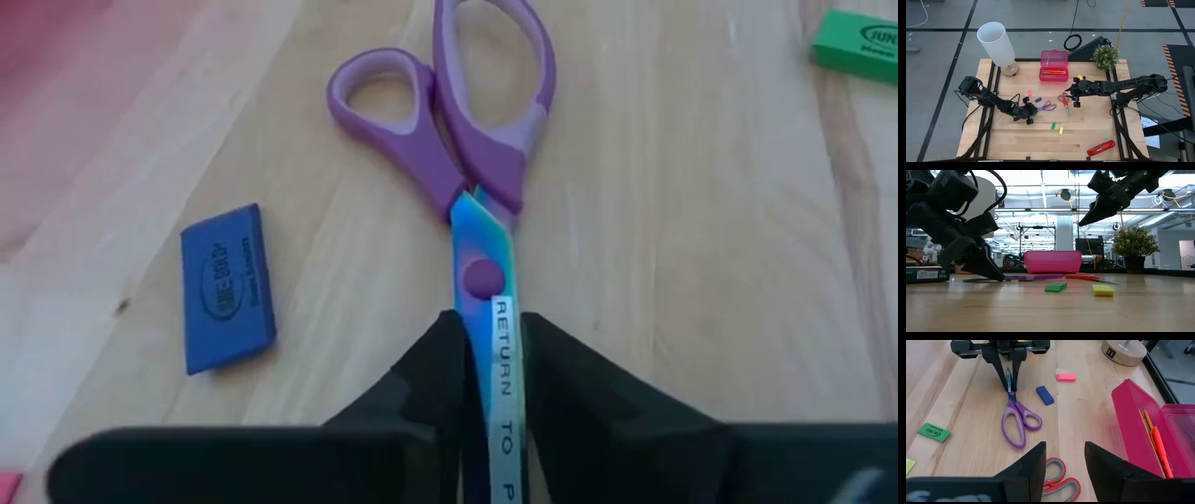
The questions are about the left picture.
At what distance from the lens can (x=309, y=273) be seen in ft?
0.41

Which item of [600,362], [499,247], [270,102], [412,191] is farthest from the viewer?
[270,102]

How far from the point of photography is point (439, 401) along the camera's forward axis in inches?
2.57

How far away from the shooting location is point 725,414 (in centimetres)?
9.9

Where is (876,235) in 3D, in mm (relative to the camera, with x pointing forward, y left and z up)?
(114, -108, 5)

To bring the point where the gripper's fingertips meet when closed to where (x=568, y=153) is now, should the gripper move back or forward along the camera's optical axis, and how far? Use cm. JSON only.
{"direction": "forward", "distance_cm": 2.7}

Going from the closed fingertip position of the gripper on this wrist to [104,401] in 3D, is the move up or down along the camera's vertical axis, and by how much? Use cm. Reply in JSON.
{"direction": "down", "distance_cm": 1.8}

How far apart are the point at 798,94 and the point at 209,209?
0.608 ft

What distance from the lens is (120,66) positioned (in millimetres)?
179

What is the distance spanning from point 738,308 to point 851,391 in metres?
0.03

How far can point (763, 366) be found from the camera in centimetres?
10.2

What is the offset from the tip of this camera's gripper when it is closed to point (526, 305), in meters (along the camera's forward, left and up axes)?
(0.006, -0.009, 0.006)

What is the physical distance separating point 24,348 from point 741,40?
23.9 centimetres

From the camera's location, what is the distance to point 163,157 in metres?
0.15

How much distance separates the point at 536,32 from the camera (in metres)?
0.15

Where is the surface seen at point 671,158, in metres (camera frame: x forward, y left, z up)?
(0.132, -0.064, 0.028)

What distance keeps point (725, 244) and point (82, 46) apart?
0.25 meters

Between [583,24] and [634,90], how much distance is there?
0.04m

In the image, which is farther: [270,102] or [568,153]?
[270,102]

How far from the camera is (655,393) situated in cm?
6.6

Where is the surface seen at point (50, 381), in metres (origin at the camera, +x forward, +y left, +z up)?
(0.119, 0.106, -0.033)

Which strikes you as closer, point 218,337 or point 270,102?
point 218,337

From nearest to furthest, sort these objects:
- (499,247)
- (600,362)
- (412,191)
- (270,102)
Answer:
1. (600,362)
2. (499,247)
3. (412,191)
4. (270,102)

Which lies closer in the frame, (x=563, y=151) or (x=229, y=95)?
(x=563, y=151)

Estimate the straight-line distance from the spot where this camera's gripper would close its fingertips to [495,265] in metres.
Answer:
0.02

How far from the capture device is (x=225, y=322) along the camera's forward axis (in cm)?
11.4

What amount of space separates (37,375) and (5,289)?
0.04 m
